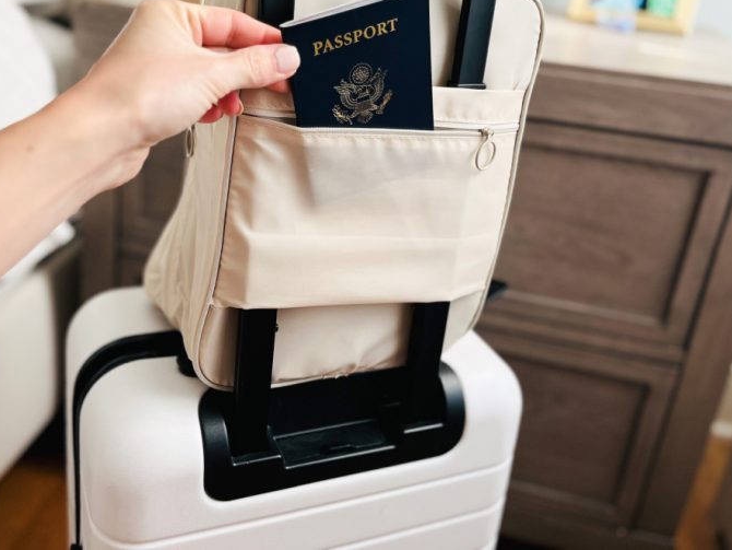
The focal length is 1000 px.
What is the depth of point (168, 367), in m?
0.731
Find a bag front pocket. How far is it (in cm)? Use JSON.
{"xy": [362, 212], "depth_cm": 65.4}
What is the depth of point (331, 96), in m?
0.619
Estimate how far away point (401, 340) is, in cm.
72.3
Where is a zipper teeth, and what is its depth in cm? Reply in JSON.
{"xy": [387, 130], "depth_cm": 63.0}
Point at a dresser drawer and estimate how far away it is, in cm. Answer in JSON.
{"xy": [611, 234], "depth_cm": 96.8}
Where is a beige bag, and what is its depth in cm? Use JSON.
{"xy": [347, 184], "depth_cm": 63.9}
